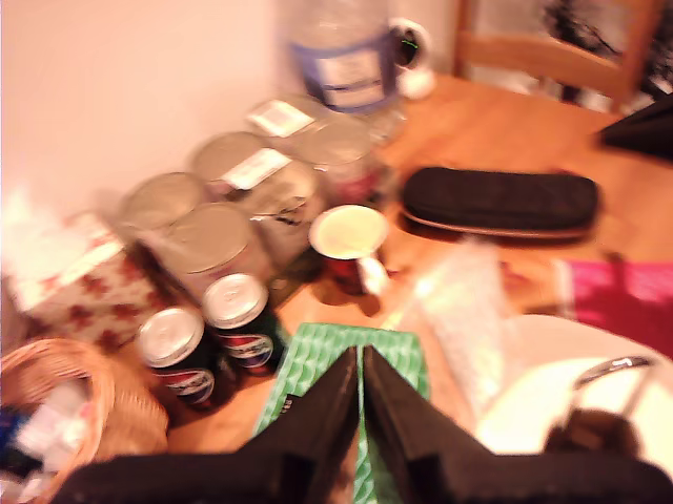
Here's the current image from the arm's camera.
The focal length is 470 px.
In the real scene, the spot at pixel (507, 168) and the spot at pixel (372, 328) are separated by 33 centimeters, point to point.
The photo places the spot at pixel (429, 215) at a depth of 59 centimeters.
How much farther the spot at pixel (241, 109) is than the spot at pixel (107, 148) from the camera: 11 centimeters.
